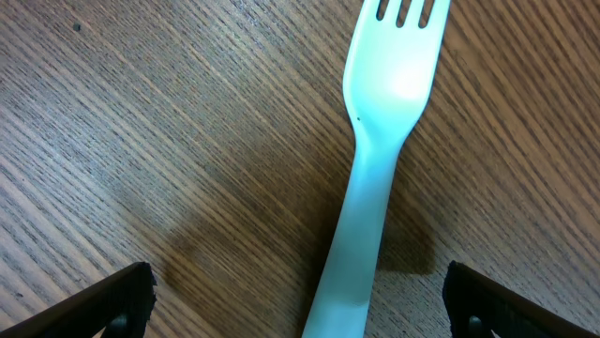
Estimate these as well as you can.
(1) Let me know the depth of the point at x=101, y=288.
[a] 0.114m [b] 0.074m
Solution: b
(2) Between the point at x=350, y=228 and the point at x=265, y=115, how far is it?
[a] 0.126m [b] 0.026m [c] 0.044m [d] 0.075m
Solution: c
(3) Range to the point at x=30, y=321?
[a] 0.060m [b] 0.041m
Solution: a
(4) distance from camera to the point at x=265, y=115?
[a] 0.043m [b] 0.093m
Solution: b
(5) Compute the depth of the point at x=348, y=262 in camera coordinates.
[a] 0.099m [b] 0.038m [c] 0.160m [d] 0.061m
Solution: a
